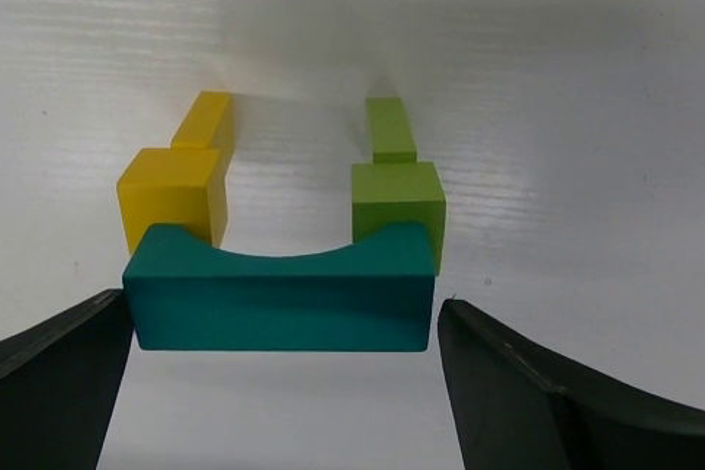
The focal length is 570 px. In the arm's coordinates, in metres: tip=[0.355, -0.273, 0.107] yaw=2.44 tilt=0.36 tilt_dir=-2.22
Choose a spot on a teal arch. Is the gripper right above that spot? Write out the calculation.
Teal arch: at (358, 296)
Where the gripper would land: (282, 306)
Error right in the picture ≈ 0.019 m
Error up in the picture ≈ 0.010 m
Picture right, in the arm's axes = (cos(yaw), sin(yaw)) = (cos(2.44), sin(2.44)) = (-0.764, 0.645)
Picture up, in the arm's axes = (-sin(yaw), cos(yaw)) = (-0.645, -0.764)
Move = error right · picture right + error up · picture up = 0.019 · (-0.764, 0.645) + 0.010 · (-0.645, -0.764) = (-0.021, 0.005) m
Goal = tip + move = (0.355, -0.273) + (-0.021, 0.005) = (0.334, -0.268) m
Distance to move = √((-0.021)² + 0.005²) = 0.022 m
Lined up (within 0.02 m)? 0.022 ≥ 0.02, so no
